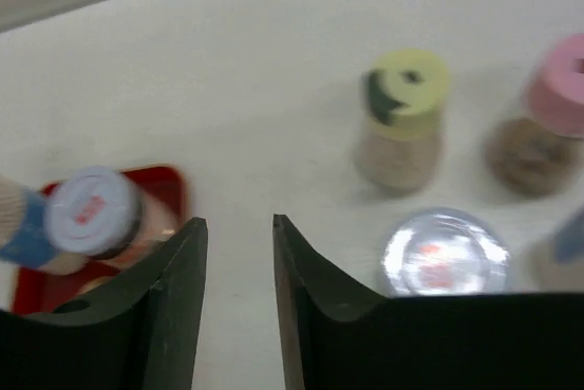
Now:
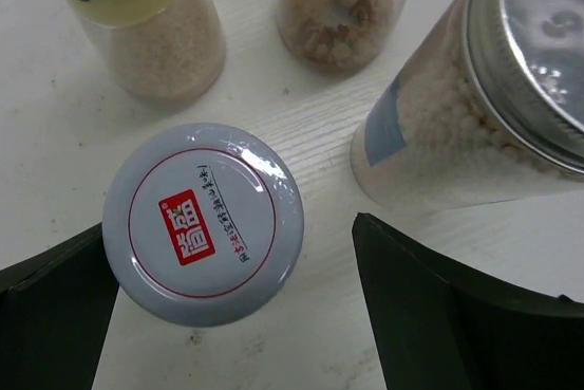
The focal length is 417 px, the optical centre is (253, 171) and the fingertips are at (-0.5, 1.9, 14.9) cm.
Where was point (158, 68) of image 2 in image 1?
[396, 167]
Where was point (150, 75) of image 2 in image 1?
[388, 170]
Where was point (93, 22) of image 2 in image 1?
[382, 135]
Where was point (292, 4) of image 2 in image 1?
[505, 140]
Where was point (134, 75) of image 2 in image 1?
[378, 168]
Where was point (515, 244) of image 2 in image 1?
out of view
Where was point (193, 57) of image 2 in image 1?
[424, 164]
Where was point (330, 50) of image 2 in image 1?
[525, 175]
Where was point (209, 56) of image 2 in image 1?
[432, 166]
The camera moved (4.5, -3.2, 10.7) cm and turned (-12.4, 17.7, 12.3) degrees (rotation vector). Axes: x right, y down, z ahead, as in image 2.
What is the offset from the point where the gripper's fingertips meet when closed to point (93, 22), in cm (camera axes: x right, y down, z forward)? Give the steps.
Same point in image 1: (382, 135)
Lens distortion: small
Without the rotation = (382, 135) rotated by (12.4, -17.7, -12.3) degrees = (232, 31)
Parallax in x = 232 - 93 = 139 px
Pixels from centre = 232 - 253 = -21 px
Depth = (focal length × move right - pixels from centre × move ahead) / parallax = (417 × 4.5 - (-21) × 10.7) / 139 = (1876.5 - (-224.7)) / 139 = 2101.2 / 139 = 15.1 cm
Right of the camera = (x - centre x) × depth / focal length = (93 - 253) × 15.1 / 417 = -5.8 cm
Down from the camera = (y - centre y) × depth / focal length = (22 - 171) × 15.1 / 417 = -5.4 cm
Offset = (right, down, depth) - fingertips = (-5.8, -5.4, 15.1) - (-0.5, 1.9, 14.9) = (-5.3, -7.3, 0.2) cm
Is that point where the fingertips would close? no
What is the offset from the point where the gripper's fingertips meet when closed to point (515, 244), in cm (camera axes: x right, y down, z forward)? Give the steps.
Same point in image 1: out of view, so can't triangulate
Estimated depth ≈ 20.7 cm
Right of the camera ≈ 13.2 cm
Down from the camera ≈ 3.7 cm
Offset = (right, down, depth) - fingertips = (13.2, 3.7, 20.7) - (-0.5, 1.9, 14.9) = (13.7, 1.8, 5.8) cm
Is that point where the fingertips would close? no
